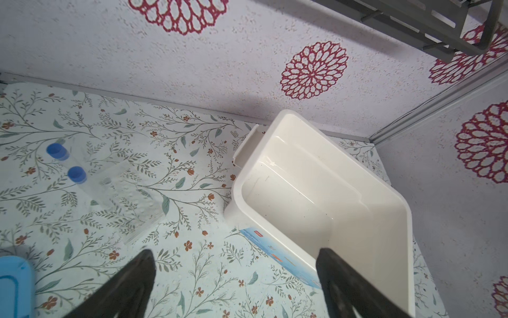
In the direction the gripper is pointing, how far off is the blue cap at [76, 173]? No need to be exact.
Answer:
Roughly 12 centimeters ahead of the tips.
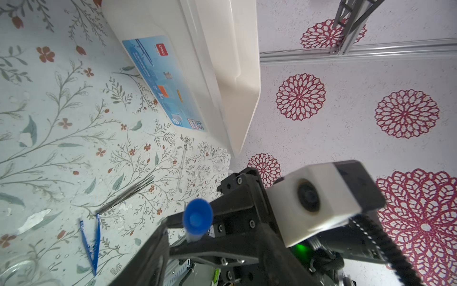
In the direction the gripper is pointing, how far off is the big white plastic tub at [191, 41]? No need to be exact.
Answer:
Roughly 15 centimeters ahead of the tips.
